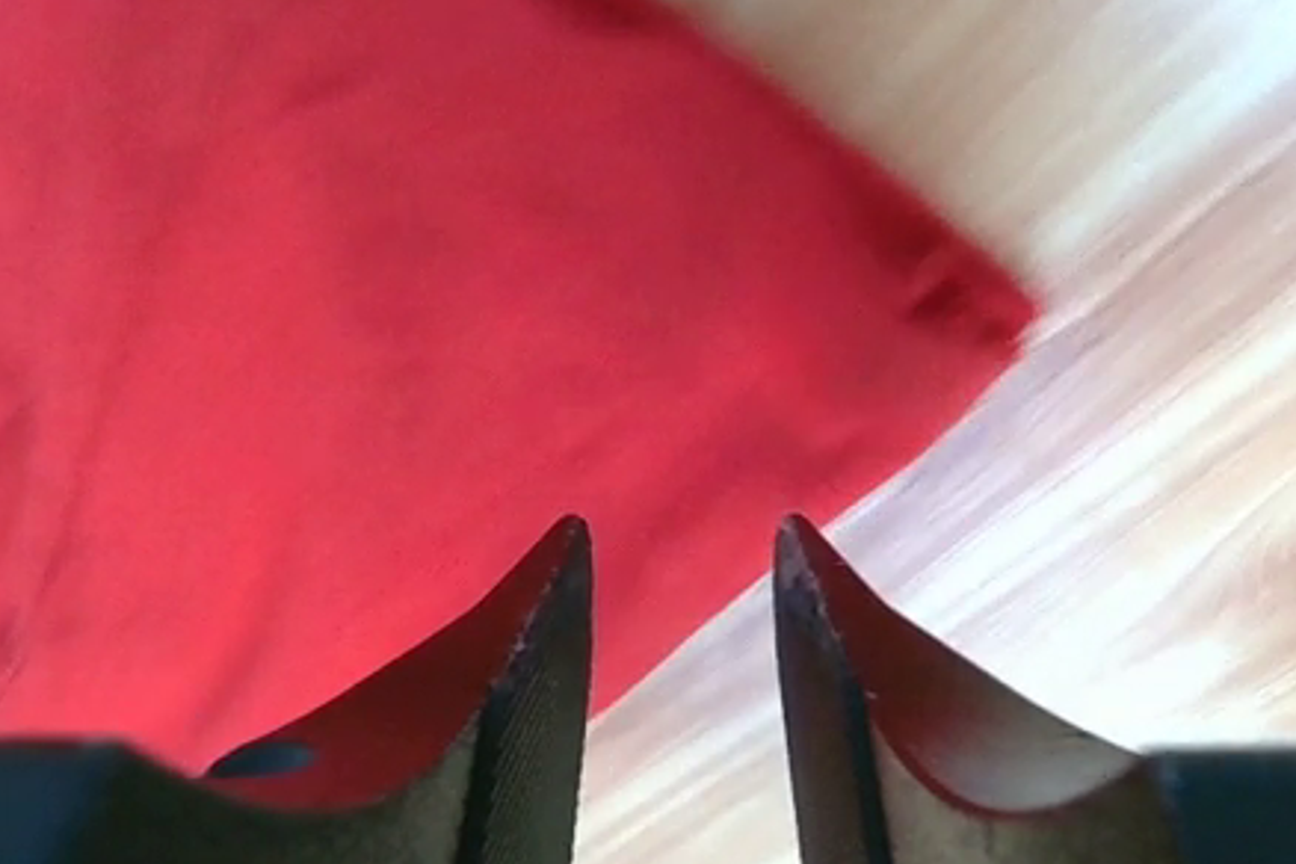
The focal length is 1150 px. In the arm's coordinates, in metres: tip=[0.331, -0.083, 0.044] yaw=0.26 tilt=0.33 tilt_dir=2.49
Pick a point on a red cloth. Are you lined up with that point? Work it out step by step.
Red cloth: pixel (261, 235)
Spot straight below the gripper: (725, 421)
Error right in the picture ≈ -0.070 m
Error up in the picture ≈ 0.025 m
Picture right, in the arm's axes = (cos(yaw), sin(yaw)) = (cos(0.26), sin(0.26)) = (0.966, 0.257)
Picture up, in the arm's axes = (-sin(yaw), cos(yaw)) = (-0.257, 0.966)
Move = error right × picture right + error up × picture up = -0.070 × (0.966, 0.257) + 0.025 × (-0.257, 0.966) = (-0.074, 0.006) m
New position = tip + move = (0.331, -0.083) + (-0.074, 0.006) = (0.257, -0.077) m
Length of the move = √((-0.074)² + 0.006²) = 0.074 m
Lined up (within 0.02 m)? 0.074 ≥ 0.02, so no
